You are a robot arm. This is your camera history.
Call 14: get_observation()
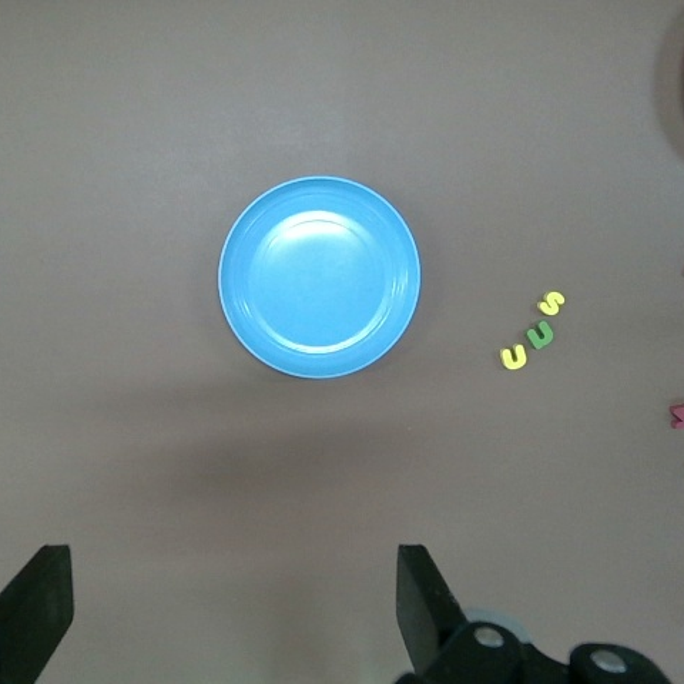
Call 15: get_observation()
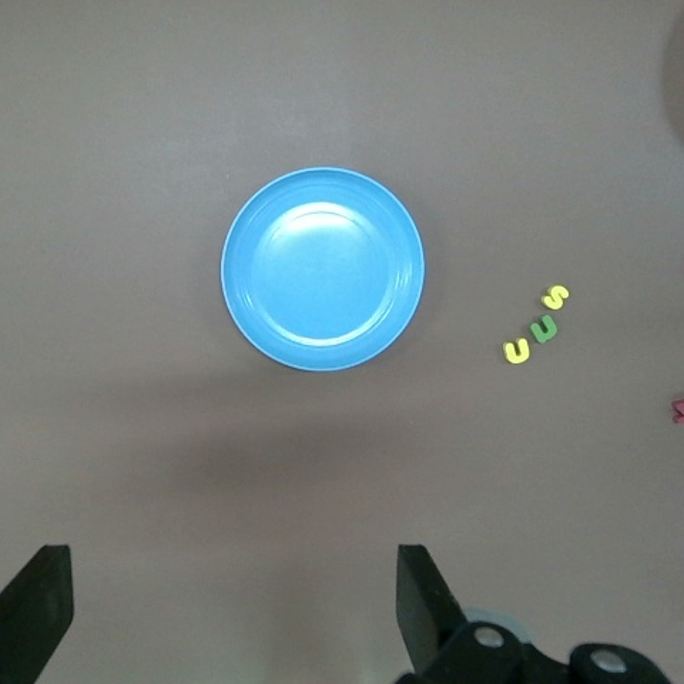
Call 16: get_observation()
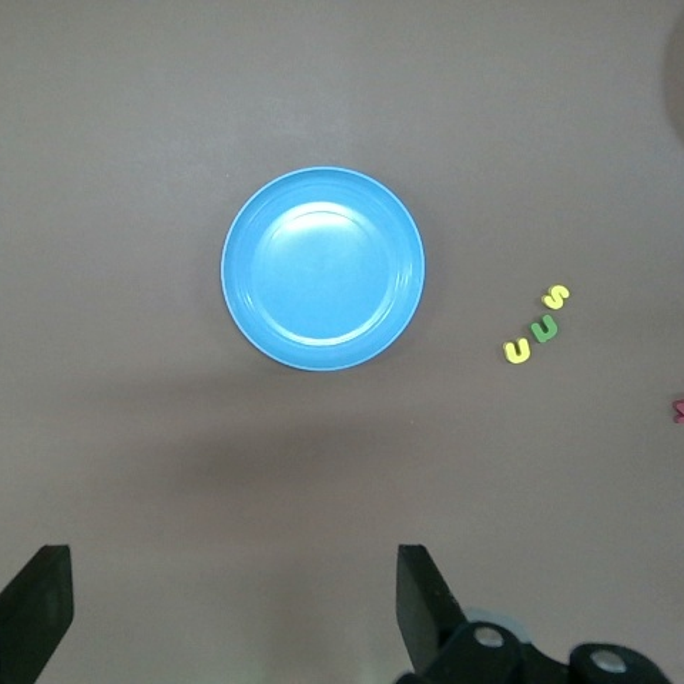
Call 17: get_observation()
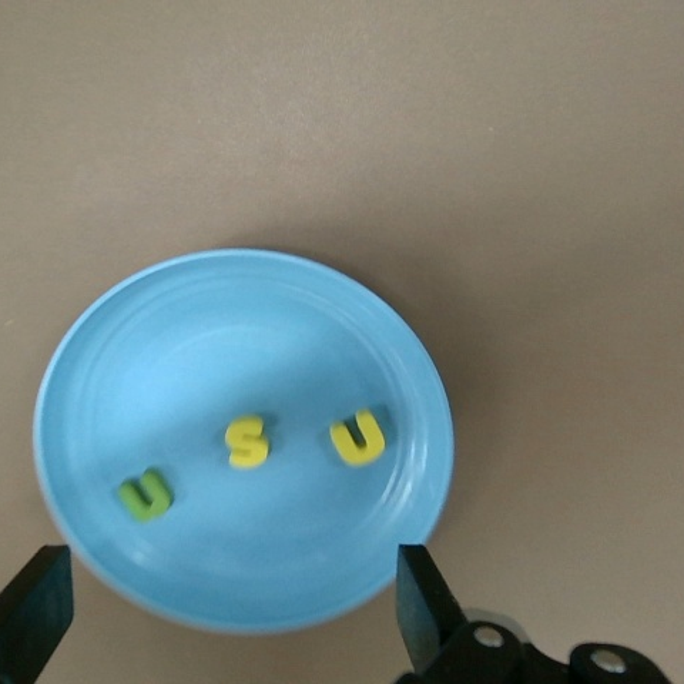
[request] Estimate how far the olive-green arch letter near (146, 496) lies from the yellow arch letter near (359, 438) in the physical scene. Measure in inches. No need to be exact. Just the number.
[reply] 5
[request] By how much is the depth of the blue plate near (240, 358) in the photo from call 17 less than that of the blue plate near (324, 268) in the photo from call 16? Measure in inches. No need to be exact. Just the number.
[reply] 11
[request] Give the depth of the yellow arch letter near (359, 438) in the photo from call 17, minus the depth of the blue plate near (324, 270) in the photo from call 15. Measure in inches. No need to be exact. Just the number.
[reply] -11
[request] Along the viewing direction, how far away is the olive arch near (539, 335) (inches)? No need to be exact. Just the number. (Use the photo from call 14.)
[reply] 23
